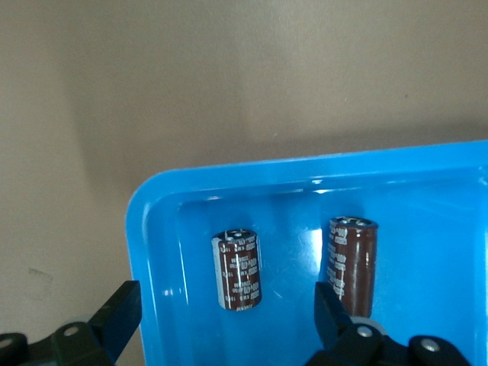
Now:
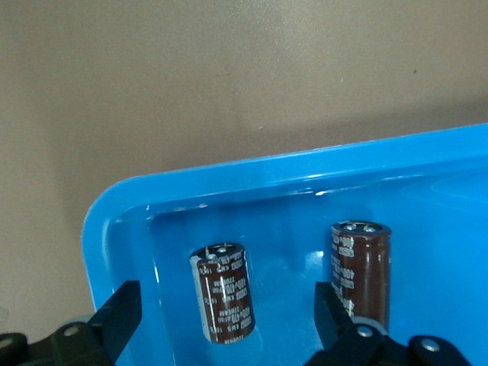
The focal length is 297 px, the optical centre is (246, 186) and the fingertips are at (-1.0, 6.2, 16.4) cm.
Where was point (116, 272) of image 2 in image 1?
[151, 246]
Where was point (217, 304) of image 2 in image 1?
[232, 277]
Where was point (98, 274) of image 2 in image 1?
[137, 247]
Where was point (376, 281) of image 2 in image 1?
[363, 266]
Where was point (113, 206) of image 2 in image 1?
[153, 193]
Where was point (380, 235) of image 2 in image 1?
[369, 228]
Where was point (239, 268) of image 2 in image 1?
[252, 249]
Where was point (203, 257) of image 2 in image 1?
[222, 239]
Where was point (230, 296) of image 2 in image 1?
[244, 272]
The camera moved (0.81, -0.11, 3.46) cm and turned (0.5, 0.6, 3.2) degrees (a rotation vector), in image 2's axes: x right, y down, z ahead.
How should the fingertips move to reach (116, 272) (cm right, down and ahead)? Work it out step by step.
Match in image 1: (151, 246)
Lens distortion: small
Corrected for the turn = (151, 246) rotated by (-0.5, -0.6, -3.2) degrees = (151, 254)
Disparity in x = 151 - 116 = 35 px
Pixels from centre = 151 - 246 = -95 px
Depth = (focal length * move right - pixels from centre * move ahead) / disparity = (297 * 0.81 - (-95) * 3.46) / 35 = (240.57 - (-328.7)) / 35 = 569.27 / 35 = 16.3 cm
Right of the camera = (x - centre x) * depth / focal length = (116 - 246) * 16.3 / 297 = -7.1 cm
Down from the camera = (y - centre y) * depth / focal length = (272 - 186) * 16.3 / 297 = 4.7 cm
Offset = (right, down, depth) - fingertips = (-7.1, 4.7, 16.3) - (-1.0, 6.2, 16.4) = (-6.1, -1.5, -0.1) cm
Would closing now pinch that exact spot? no
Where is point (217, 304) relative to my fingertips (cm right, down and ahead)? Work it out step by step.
Match in image 1: (232, 277)
Lens distortion: small
Corrected for the turn = (232, 277) rotated by (-0.5, -0.6, -3.2) degrees = (234, 281)
Disparity in y = 281 - 304 = -23 px
Pixels from centre = 281 - 186 = 95 px
Depth = (focal length * move down - pixels from centre * move ahead) / disparity = (297 * (-0.11) - 95 * 3.46) / (-23) = (-32.67 - 328.7) / (-23) = -361.37 / (-23) = 15.7 cm
Right of the camera = (x - centre x) * depth / focal length = (217 - 246) * 15.7 / 297 = -1.5 cm
Down from the camera = (y - centre y) * depth / focal length = (304 - 186) * 15.7 / 297 = 6.2 cm
Offset = (right, down, depth) - fingertips = (-1.5, 6.2, 15.7) - (-1.0, 6.2, 16.4) = (-0.5, 0.0, -0.7) cm
Would closing now pinch that exact spot? yes
